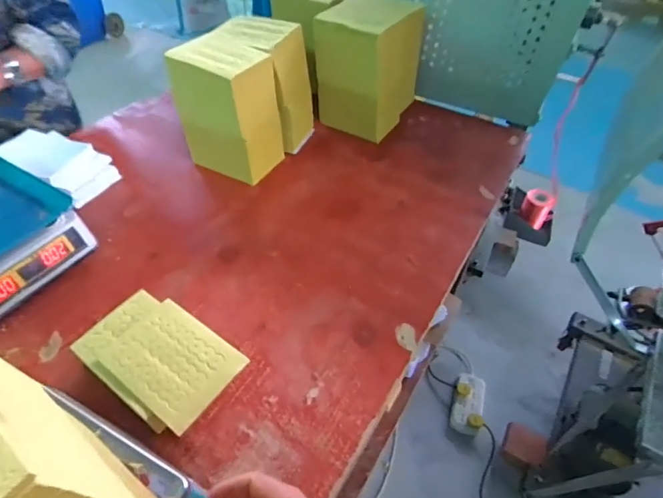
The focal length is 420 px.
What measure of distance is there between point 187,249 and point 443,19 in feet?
2.632

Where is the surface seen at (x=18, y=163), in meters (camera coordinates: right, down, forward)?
(-0.554, -0.151, 0.748)

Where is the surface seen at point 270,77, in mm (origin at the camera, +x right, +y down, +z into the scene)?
(-114, -319, 788)

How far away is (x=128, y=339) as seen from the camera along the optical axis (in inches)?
21.72

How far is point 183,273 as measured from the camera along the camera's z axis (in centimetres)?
70.7

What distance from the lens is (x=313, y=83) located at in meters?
0.959

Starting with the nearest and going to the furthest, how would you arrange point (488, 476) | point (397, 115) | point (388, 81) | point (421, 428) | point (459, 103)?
point (388, 81), point (397, 115), point (459, 103), point (488, 476), point (421, 428)

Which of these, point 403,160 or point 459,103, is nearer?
point 403,160

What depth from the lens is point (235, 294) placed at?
68.7 cm

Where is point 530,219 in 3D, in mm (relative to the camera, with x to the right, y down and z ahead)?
(829, -124, 1758)

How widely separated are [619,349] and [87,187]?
5.484 ft

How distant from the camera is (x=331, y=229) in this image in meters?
0.769

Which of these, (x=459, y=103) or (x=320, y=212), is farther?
(x=459, y=103)

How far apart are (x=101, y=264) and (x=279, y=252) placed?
30.1cm

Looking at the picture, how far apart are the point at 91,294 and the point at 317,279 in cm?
36.3

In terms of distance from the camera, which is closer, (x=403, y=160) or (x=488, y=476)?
(x=403, y=160)

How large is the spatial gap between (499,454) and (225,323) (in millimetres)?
1028

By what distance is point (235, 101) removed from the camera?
0.731 metres

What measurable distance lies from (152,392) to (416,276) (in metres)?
0.433

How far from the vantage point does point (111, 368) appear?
20.64 inches

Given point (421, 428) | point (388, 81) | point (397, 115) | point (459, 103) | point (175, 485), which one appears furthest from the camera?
point (421, 428)

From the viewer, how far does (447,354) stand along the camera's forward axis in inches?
62.30

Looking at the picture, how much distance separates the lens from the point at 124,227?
30.27 inches
